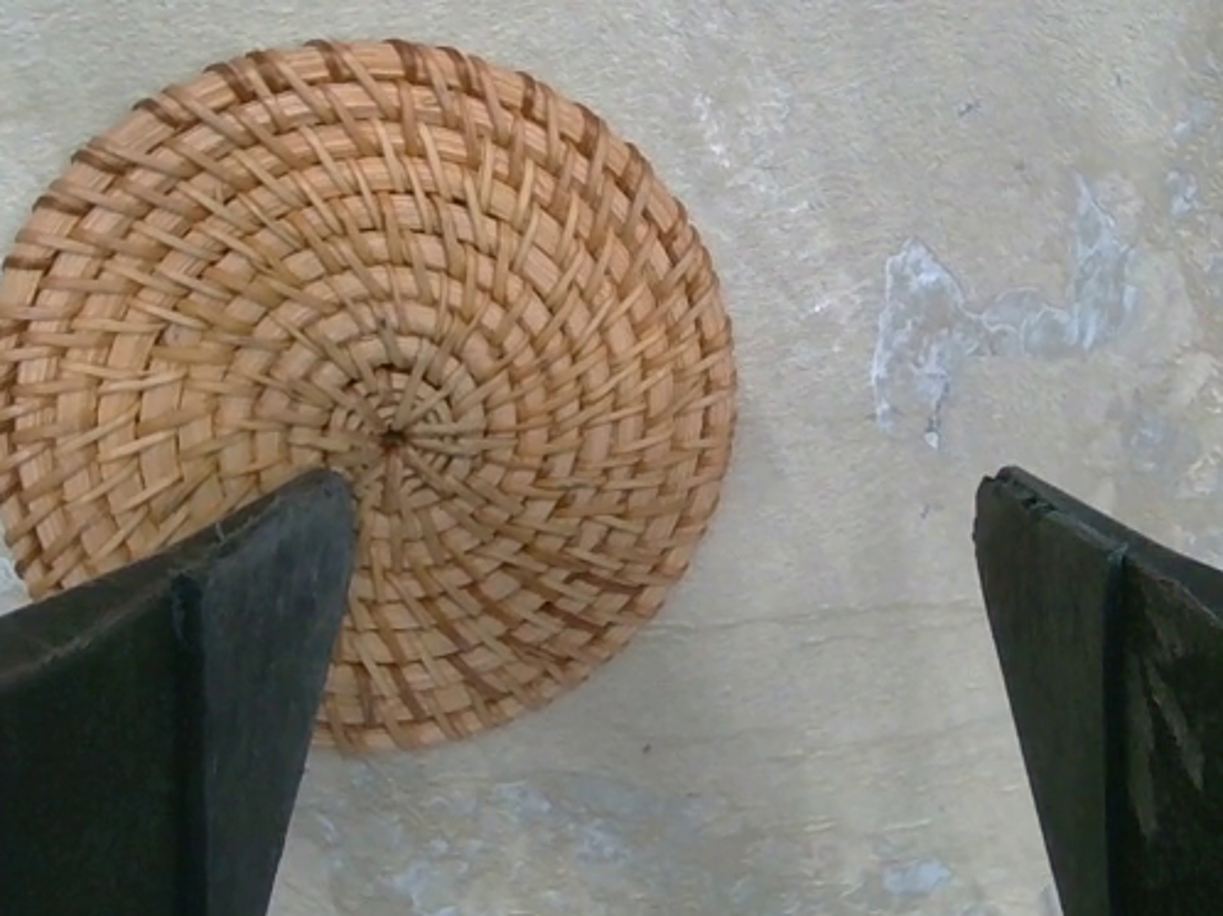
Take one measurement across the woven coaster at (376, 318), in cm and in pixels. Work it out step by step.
Actual size ≈ 10.7 cm
Edge pixels: (32, 209), (695, 546)
Size in pixels = √((695 − 32)² + (546 − 209)²) = 744 px
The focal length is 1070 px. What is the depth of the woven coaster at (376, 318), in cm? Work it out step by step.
Depth = focal length × actual size ÷ size in pixels = 1070 × 10.7 ÷ 744 = 15.4 cm
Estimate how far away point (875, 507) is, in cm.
19.2
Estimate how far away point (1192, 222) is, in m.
0.203
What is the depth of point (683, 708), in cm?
18.8
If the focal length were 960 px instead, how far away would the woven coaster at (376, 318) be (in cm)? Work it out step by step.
Depth = focal length × actual size ÷ size in pixels = 960 × 10.7 ÷ 744 = 13.8 cm
